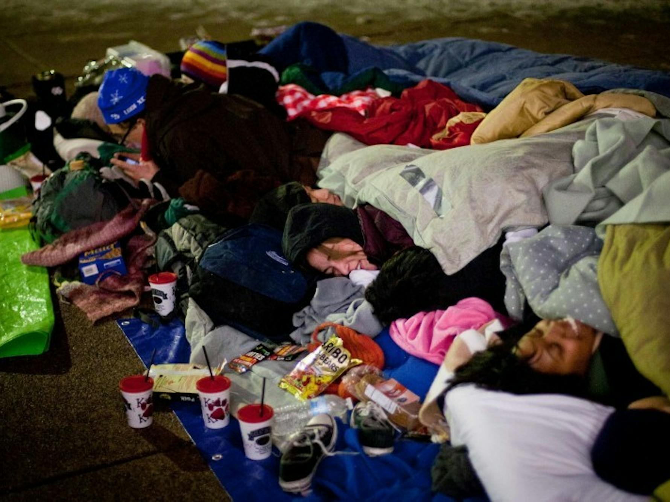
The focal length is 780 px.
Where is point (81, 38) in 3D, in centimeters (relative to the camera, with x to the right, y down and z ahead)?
(-216, -181, 659)

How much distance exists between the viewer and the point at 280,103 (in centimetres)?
355

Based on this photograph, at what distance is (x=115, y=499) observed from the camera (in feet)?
6.38

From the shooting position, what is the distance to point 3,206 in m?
3.58

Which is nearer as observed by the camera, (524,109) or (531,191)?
(531,191)

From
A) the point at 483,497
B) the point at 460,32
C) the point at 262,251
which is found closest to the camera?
the point at 483,497

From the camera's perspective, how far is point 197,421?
7.36 ft

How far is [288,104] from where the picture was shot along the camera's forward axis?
3.49 metres

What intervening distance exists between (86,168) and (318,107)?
40.4 inches

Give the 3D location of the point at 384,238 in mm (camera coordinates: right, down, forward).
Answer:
(165, -41, 2578)

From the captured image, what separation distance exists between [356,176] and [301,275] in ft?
1.51

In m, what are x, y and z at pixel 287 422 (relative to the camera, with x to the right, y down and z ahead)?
(-0.13, 0.48, 2.17)

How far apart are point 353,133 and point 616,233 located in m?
1.43

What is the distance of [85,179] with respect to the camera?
126 inches

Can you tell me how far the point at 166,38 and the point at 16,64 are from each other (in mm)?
1215

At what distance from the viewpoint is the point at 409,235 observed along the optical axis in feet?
8.29

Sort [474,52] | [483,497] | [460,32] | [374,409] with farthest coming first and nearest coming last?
[460,32]
[474,52]
[374,409]
[483,497]

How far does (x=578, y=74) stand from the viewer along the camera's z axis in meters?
3.30

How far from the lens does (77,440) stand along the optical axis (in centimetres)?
217

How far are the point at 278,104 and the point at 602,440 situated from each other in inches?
91.4

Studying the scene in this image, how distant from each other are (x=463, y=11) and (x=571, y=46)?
1.75 meters

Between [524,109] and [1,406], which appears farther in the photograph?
[524,109]

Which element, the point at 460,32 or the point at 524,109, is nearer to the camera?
the point at 524,109
